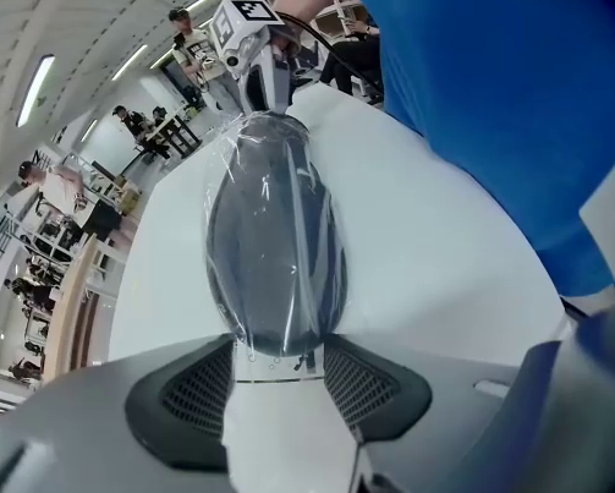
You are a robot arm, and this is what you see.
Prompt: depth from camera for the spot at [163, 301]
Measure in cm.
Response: 21.7 cm

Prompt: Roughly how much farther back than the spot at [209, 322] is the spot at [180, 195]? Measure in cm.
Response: 17.9 cm

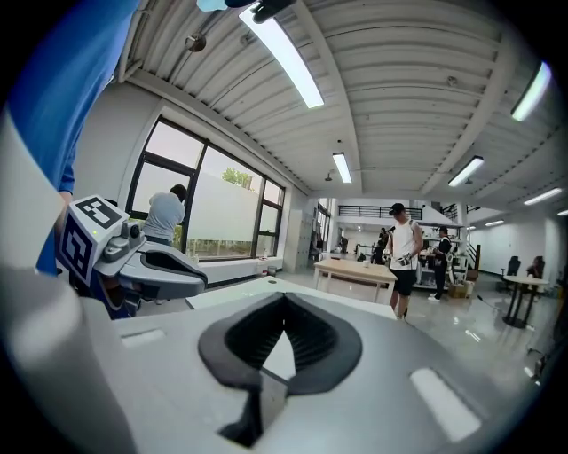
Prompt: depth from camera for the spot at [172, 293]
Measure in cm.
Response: 11.5 cm

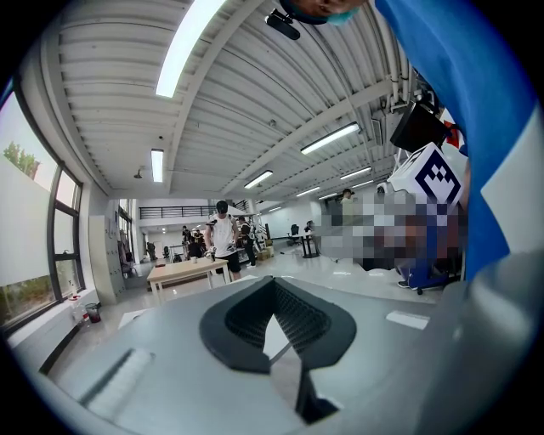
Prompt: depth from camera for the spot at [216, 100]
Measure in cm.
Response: 134.0 cm

